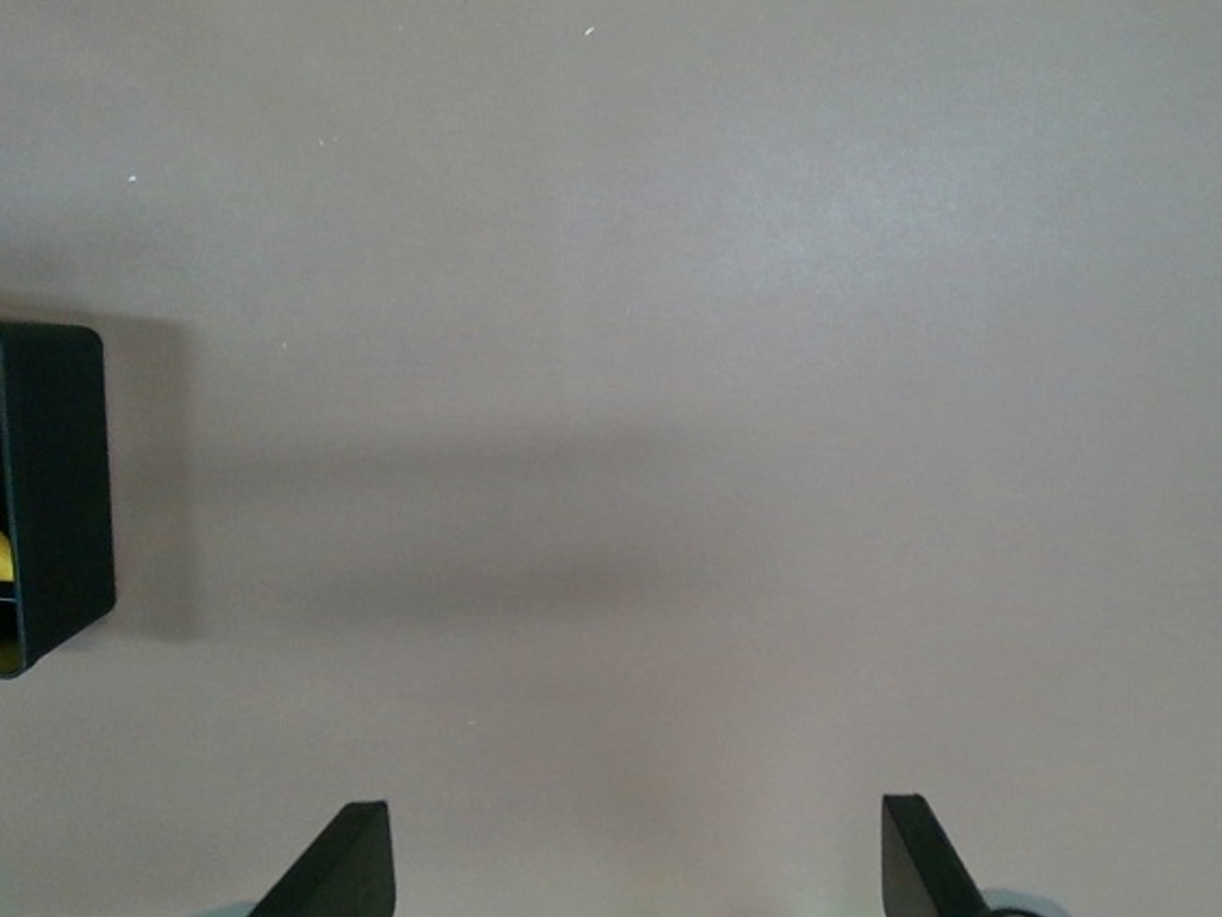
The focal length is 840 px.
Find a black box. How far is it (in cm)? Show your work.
Pixel: (54, 453)
Edges: (58, 326), (58, 644)
Span in the image = 644 - 326 = 318 px
Actual span ≈ 22.2 cm
Depth = focal length * actual span / span in the image = 840 * 22.2 / 318 = 58.6 cm
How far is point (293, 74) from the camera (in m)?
0.565
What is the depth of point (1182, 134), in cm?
55.7
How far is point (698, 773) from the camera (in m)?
0.683
